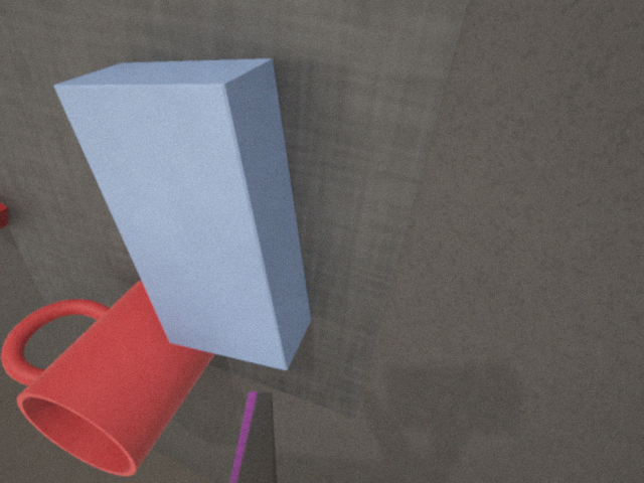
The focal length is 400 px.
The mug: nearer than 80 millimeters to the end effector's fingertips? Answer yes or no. no
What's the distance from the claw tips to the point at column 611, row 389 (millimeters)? 216
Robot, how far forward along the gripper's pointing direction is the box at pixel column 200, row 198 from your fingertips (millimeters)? 78
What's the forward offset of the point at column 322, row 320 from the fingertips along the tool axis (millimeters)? 116
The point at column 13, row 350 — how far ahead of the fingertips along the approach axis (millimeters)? 107
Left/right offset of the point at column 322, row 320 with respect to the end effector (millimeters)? right by 58
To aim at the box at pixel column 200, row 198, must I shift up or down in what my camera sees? up
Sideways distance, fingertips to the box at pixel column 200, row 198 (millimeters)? right by 13
